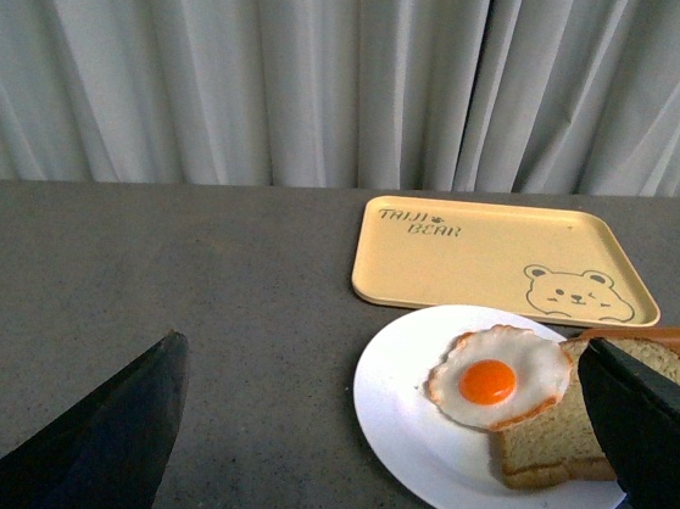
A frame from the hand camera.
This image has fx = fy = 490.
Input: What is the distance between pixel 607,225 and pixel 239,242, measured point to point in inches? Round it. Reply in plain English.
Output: distance from pixel 607,225 to pixel 239,242 is roughly 18 inches
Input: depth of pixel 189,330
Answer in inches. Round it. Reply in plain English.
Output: The distance from the camera to pixel 189,330 is 18 inches.
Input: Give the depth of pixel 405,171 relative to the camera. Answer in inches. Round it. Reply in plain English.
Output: The estimated depth of pixel 405,171 from the camera is 29 inches.
